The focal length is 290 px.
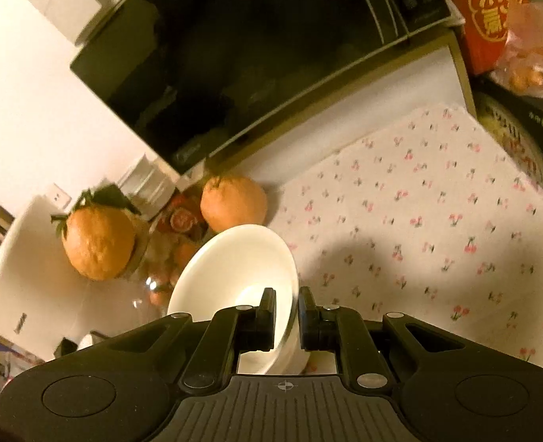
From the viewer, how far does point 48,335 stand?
32.3cm

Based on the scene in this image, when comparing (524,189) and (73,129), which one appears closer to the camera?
(524,189)

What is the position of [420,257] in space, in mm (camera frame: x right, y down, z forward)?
(145, 36, 262)

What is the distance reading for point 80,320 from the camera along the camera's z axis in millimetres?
346

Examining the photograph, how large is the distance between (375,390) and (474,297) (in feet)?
0.714

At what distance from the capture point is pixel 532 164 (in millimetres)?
435

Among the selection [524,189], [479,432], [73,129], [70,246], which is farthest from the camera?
[73,129]

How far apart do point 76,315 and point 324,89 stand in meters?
0.480

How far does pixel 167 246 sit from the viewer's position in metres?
0.402

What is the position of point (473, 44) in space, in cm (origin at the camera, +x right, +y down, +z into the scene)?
(39.0, -35.0, 40.3)

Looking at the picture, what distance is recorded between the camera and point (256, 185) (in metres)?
0.426

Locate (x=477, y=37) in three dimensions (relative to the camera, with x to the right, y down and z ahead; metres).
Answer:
(0.395, -0.361, 0.390)

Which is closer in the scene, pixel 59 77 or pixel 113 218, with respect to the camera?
pixel 113 218

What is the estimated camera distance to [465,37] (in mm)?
398

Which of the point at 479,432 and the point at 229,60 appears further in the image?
the point at 229,60

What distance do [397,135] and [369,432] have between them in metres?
0.410

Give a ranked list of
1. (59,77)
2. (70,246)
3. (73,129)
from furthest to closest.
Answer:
(73,129), (59,77), (70,246)

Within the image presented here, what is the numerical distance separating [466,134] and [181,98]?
14.10 inches

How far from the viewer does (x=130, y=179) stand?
398mm

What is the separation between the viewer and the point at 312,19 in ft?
0.892

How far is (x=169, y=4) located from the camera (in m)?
0.248

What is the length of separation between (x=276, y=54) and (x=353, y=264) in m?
0.253

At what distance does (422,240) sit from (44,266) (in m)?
0.479
